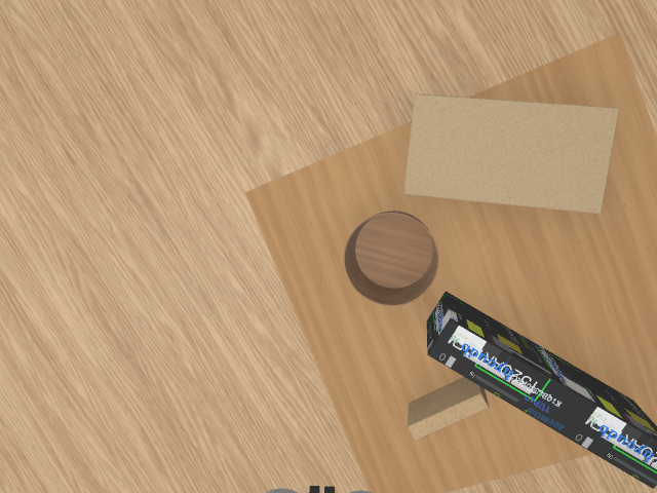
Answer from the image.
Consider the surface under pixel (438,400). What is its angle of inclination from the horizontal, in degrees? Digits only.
90

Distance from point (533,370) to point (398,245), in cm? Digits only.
15

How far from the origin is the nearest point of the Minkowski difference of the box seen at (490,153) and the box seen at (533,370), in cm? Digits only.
8

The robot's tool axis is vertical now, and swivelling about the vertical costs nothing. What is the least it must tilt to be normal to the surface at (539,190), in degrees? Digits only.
0

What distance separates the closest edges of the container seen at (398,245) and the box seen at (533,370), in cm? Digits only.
2

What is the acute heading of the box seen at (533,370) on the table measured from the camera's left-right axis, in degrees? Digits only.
29

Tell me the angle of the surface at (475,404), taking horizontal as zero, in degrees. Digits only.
1

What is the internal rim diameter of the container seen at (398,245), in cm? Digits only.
7

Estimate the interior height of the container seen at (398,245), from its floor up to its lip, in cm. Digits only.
5

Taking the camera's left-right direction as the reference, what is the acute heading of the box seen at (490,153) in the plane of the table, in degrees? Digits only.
5

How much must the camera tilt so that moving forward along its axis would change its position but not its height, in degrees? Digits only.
77

